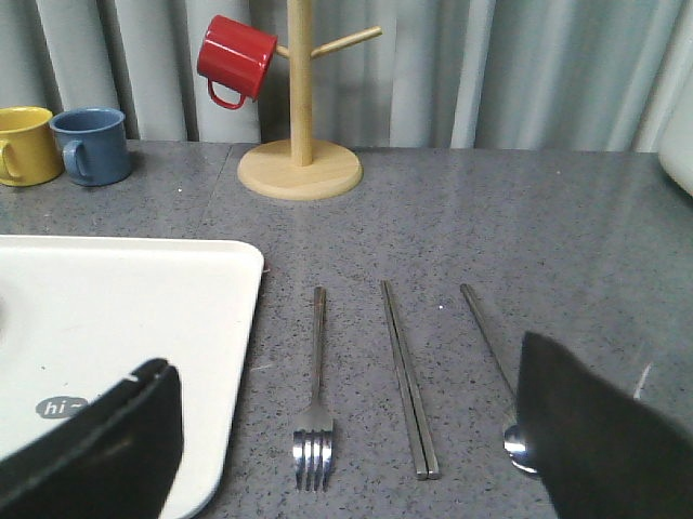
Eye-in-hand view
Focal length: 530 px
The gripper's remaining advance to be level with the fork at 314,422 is 7.1 in.
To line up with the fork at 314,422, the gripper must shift left.
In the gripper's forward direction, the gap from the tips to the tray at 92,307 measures 11.2 in.
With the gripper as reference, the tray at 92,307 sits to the left.
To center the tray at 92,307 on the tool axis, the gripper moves 8.1 in to the left and 4.9 in down.
